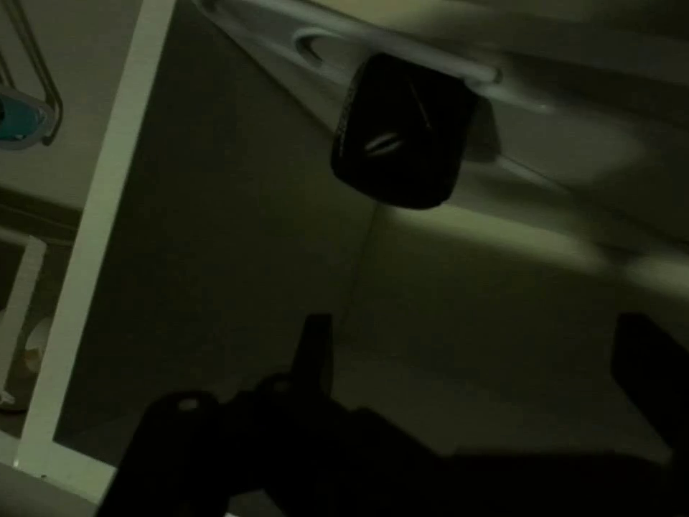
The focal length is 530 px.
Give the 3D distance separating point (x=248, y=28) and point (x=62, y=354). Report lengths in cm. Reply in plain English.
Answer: Just about 14.4 cm.
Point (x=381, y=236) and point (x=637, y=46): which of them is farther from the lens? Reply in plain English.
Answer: Point (x=381, y=236) is further away.
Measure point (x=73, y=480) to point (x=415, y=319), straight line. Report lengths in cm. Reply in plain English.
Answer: Just about 40.4 cm.
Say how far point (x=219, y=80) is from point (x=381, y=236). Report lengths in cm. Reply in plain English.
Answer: Looks like 35.7 cm.
